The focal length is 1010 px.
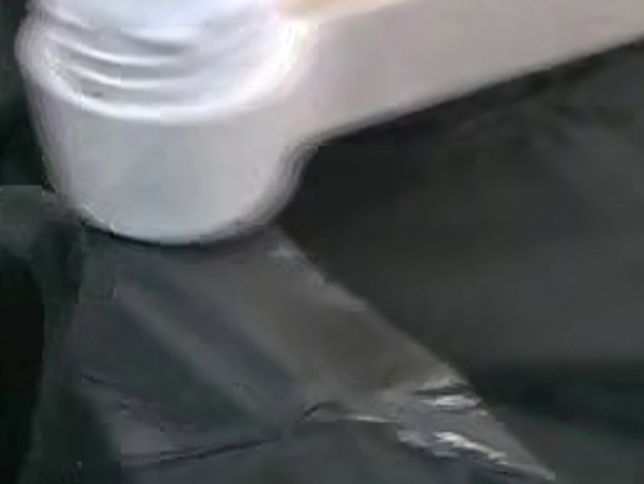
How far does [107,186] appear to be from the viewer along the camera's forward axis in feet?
0.666

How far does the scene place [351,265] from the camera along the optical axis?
217mm

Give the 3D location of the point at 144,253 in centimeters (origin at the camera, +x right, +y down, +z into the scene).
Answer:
(-3.8, 0.2, 21.5)

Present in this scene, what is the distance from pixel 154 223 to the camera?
20.9cm

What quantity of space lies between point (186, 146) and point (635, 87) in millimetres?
130

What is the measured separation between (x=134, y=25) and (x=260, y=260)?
0.060 m

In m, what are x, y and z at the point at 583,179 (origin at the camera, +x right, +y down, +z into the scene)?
(0.062, -0.015, 0.236)

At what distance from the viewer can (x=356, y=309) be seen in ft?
0.682

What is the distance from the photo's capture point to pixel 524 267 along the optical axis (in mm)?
217

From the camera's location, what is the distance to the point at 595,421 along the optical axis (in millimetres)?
190

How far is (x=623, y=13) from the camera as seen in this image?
0.825 ft

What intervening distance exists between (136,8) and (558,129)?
116 mm

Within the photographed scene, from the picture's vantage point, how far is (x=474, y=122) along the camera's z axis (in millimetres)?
249

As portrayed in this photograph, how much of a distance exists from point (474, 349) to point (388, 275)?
0.082ft

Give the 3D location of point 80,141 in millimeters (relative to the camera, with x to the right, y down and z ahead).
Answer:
(-47, -20, 197)

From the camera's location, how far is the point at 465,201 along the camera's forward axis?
0.755 feet

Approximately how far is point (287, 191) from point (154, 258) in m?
0.035
